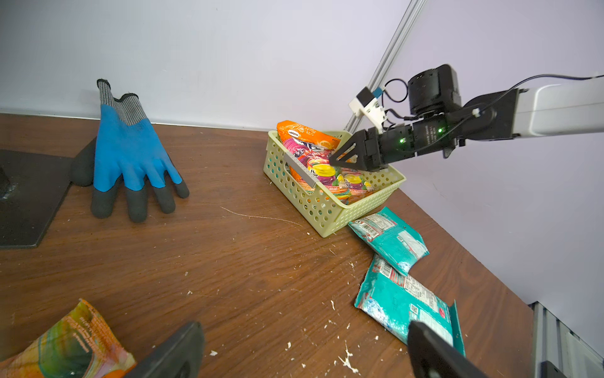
If the gripper moves left in the camera's view, relative to the teal glossy candy packet at (x=384, y=231) is it heading away from it or toward it?
Answer:
Away from it
Rotate this picture by 180°. Which side is the orange packet at (x=290, y=129) on relative to the teal glossy candy packet at (x=384, y=231), right or left?
Answer:
Right
With y measured upward from the image's bottom edge, is the y of the orange packet at (x=290, y=129) less than the y of the teal glossy candy packet at (x=384, y=231)?
Answer:
No
